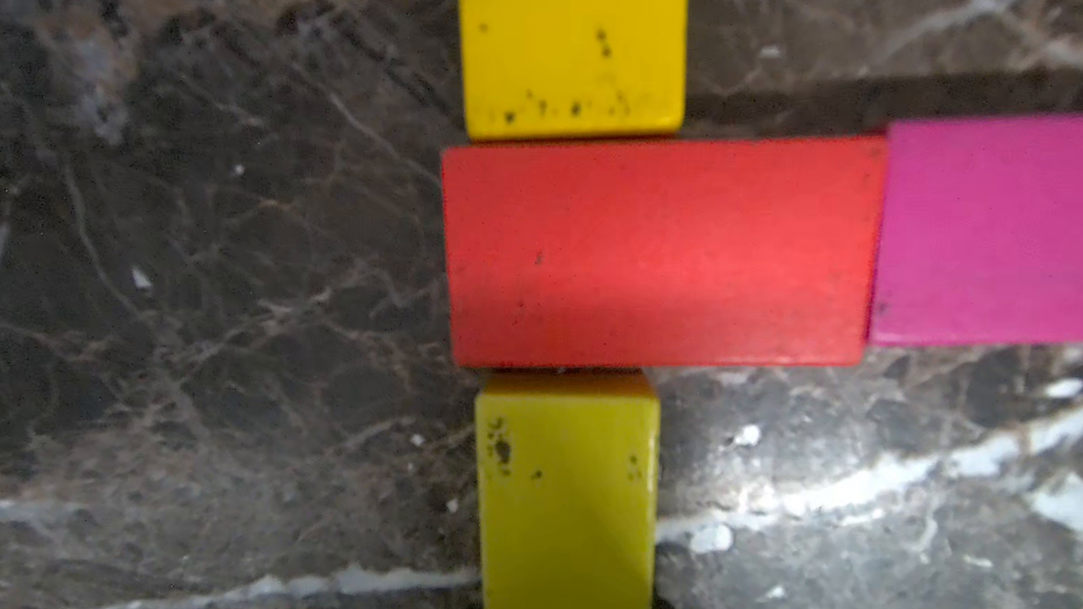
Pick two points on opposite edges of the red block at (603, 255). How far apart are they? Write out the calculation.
True size ≈ 6.0 cm
Edges: (447, 258), (874, 250)
Apparent size = √((874 - 447)² + (258 - 250)²) = 427 px
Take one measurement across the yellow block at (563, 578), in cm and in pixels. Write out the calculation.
True size ≈ 2.8 cm
Edges: (483, 579), (652, 578)
Apparent size = √((652 - 483)² + (579 - 578)²) = 169 px
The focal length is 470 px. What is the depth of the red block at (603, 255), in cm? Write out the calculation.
Distance = focal length · true size / apparent size = 470 · 6.0 / 427 = 6.6 cm
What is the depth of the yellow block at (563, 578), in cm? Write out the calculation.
Distance = focal length · true size / apparent size = 470 · 2.8 / 169 = 7.8 cm
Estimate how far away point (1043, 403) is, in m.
0.083
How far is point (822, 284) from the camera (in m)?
0.066
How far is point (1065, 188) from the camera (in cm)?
6.2
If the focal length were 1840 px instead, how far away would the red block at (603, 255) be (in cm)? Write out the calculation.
Distance = focal length · true size / apparent size = 1840 · 6.0 / 427 = 25.9 cm
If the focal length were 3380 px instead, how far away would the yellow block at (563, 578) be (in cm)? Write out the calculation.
Distance = focal length · true size / apparent size = 3380 · 2.8 / 169 = 56.0 cm
